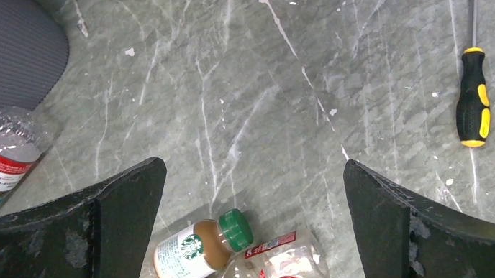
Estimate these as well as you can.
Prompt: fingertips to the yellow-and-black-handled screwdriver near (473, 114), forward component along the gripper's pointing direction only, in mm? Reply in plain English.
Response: In the gripper's forward direction, the gap from the tips to the yellow-and-black-handled screwdriver near (473, 114) measures 124 millimeters.

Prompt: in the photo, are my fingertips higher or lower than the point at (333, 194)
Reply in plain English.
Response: In the photo, the fingertips appear higher than the point at (333, 194).

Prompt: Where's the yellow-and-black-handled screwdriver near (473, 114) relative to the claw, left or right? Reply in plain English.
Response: In the photo, the yellow-and-black-handled screwdriver near (473, 114) is found to the right of the gripper.

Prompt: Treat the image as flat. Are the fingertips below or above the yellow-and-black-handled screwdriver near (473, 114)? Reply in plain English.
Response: The fingertips appear below the yellow-and-black-handled screwdriver near (473, 114) in the image.

